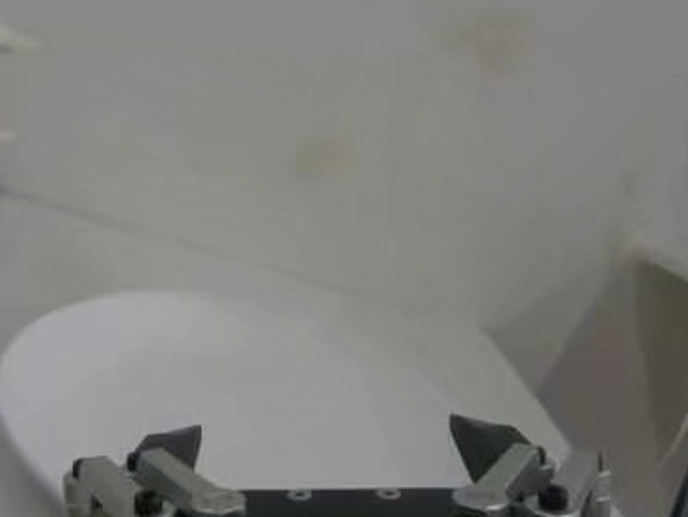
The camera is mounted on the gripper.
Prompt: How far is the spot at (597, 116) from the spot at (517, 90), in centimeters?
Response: My estimate is 9.9 cm.

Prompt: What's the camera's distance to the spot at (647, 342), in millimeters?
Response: Around 796 mm.

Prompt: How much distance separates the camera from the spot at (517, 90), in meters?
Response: Its depth is about 0.718 m.

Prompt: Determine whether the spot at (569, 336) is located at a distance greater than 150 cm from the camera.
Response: no

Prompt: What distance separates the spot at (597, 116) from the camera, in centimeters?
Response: I'd say 73.1 cm.

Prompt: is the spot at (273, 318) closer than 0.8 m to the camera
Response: yes

